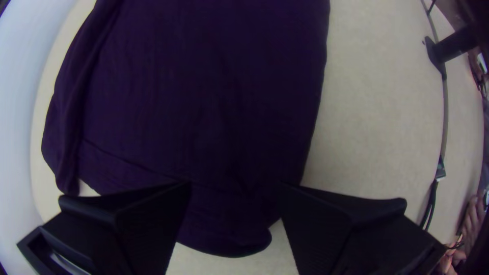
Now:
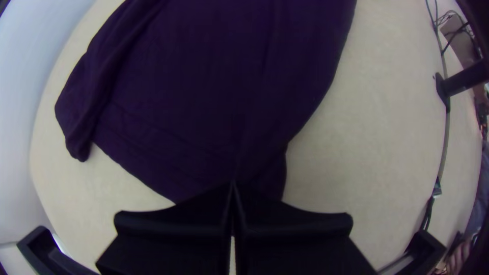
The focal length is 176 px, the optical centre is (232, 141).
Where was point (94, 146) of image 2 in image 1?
[81, 182]
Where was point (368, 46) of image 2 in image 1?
[338, 19]
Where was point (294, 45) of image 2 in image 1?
[245, 39]
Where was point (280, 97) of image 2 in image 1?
[235, 108]
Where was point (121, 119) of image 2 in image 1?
[95, 155]
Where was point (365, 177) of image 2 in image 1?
[351, 179]
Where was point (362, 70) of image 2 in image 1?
[335, 50]
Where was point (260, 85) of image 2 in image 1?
[210, 99]
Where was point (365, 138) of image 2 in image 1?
[347, 134]
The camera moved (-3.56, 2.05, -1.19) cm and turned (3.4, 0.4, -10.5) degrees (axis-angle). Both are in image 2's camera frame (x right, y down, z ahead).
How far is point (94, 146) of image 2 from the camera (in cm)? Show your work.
Same point in image 1: (81, 182)
Lens distortion: too large to triangulate
Depth by eye ~ 17.5 cm
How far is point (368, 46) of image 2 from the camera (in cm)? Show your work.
Same point in image 1: (338, 19)
Lens distortion: too large to triangulate
Depth by eye ~ 13.4 cm
